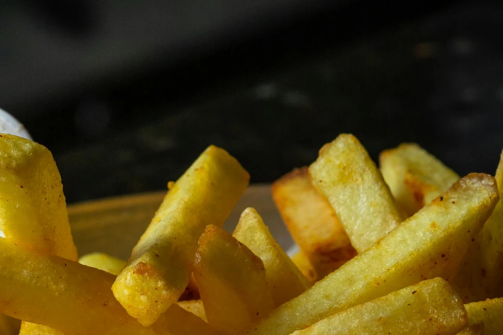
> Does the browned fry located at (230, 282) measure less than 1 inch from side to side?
yes
